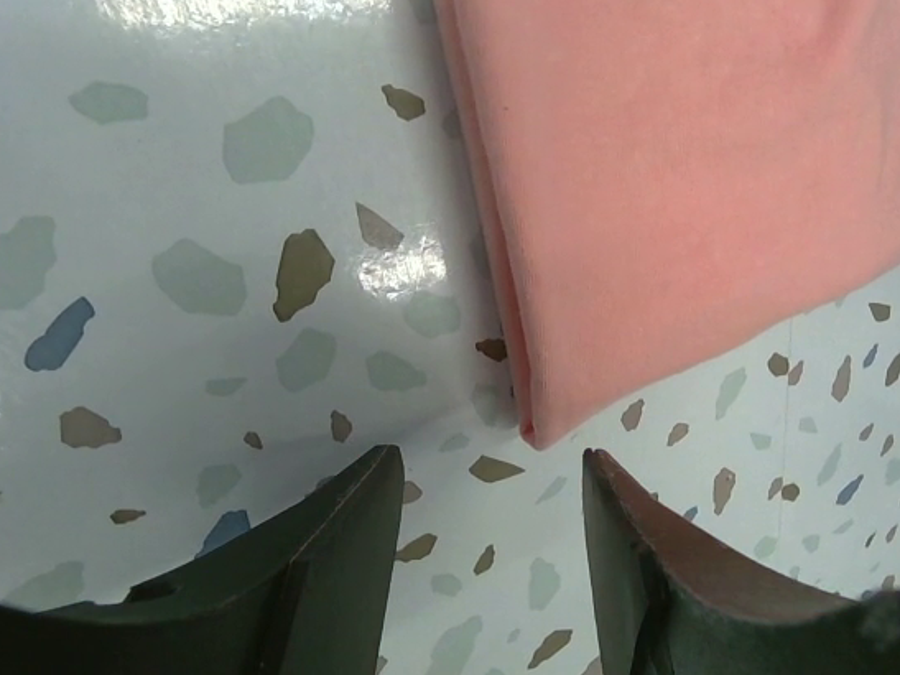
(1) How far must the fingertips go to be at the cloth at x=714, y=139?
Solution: ~9.7 cm
